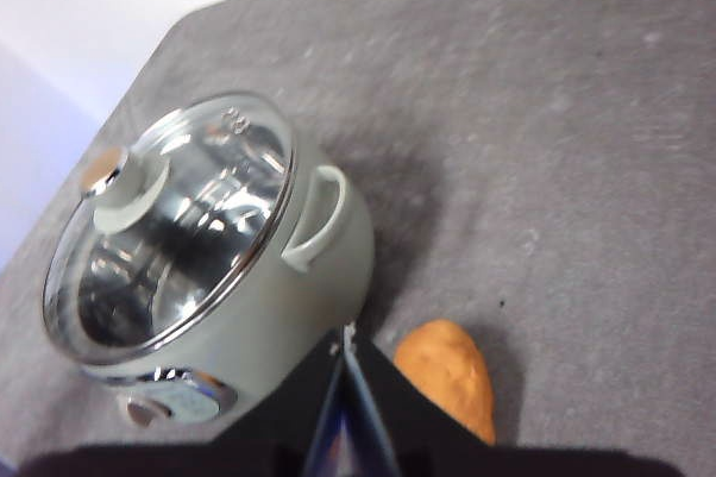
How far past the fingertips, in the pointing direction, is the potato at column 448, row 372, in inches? I'd say 6.0 in.
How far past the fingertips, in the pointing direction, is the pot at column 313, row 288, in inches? I'd say 8.2 in.
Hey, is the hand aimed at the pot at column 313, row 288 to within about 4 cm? no
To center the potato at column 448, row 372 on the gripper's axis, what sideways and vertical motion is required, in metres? The gripper should go 0.062 m to the right and 0.118 m down.
